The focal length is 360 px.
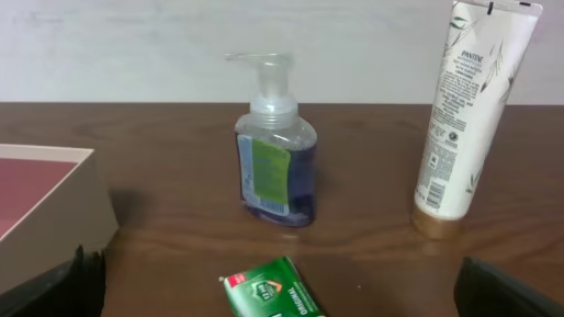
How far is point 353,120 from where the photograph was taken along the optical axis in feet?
1.829

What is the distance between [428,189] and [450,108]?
3.05 inches

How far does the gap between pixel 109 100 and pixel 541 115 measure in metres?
0.729

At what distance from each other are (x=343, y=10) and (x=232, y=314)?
0.447 metres

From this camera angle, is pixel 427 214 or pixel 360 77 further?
pixel 360 77

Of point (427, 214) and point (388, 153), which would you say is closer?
point (427, 214)

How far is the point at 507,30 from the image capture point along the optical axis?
23.5 cm

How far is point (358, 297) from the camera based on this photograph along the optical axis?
284 millimetres

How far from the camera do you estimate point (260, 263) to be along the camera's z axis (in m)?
0.315

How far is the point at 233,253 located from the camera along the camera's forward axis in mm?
324

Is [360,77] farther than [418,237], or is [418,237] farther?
[360,77]

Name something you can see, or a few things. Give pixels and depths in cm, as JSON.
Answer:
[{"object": "white tube", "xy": [469, 111], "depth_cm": 27.0}, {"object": "pump bottle", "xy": [273, 155], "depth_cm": 30.9}, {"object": "green soap bar", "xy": [282, 308], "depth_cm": 24.2}]

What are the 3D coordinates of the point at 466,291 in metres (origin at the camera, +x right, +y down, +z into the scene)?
(0.048, 0.034, 0.092)

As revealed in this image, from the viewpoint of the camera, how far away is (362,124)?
54.6 centimetres

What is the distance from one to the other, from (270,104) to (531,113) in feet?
1.655

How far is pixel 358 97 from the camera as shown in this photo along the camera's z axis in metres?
0.606

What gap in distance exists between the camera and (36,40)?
1.880 feet

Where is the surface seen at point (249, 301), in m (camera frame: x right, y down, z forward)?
(-0.023, 0.099, 0.249)
